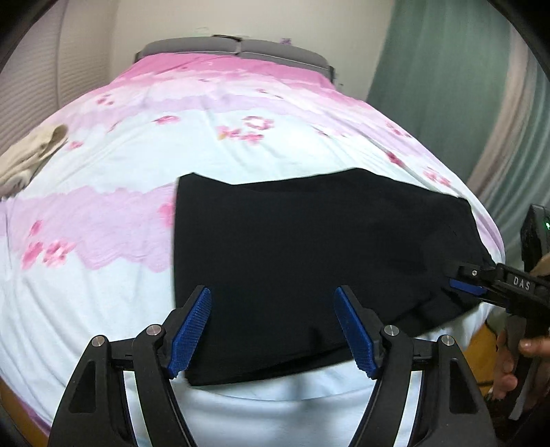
The pants at [309, 254] is how far from the camera? A rough figure will do. Say it as you would aloud. Not visible? Then just say "None".
Eight inches

